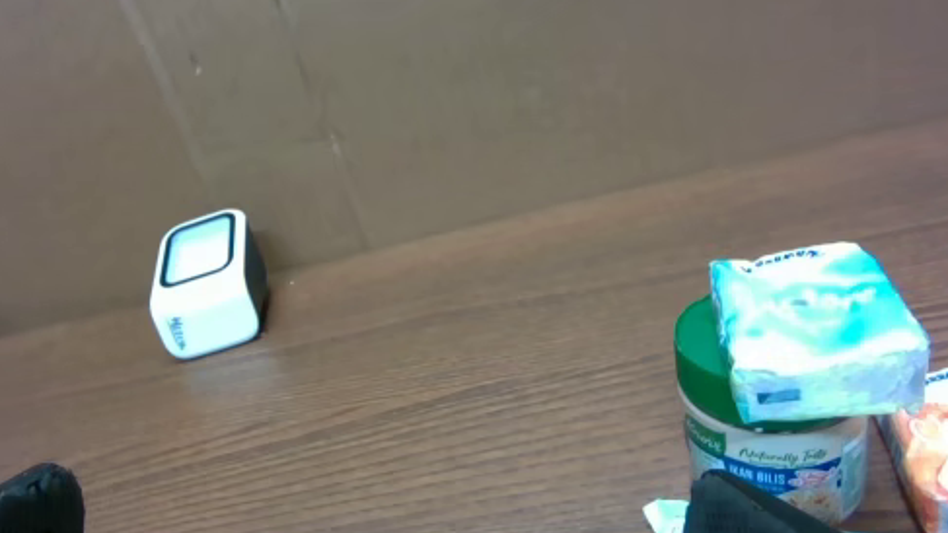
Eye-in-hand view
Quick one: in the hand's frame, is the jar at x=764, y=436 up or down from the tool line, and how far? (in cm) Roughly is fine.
The gripper's vertical error to the jar at x=764, y=436, expressed in its own frame, is 7 centimeters down.

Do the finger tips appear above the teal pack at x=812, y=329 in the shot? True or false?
False.

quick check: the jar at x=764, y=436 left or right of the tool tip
Relative to the gripper, the jar at x=764, y=436 is on the right.

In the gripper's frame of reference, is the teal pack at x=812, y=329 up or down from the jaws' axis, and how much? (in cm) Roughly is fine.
In gripper coordinates, the vertical correction needed to align with the teal pack at x=812, y=329 is 3 centimeters down.

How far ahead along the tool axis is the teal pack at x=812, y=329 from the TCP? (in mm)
Along the tool axis, the teal pack at x=812, y=329 sits beyond the tool tip by 103 millimeters.

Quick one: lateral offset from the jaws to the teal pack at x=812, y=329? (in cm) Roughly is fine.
The arm's lateral step to align the jaws with the teal pack at x=812, y=329 is 14 centimeters to the right.

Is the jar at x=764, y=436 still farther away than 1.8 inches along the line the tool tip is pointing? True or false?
True.

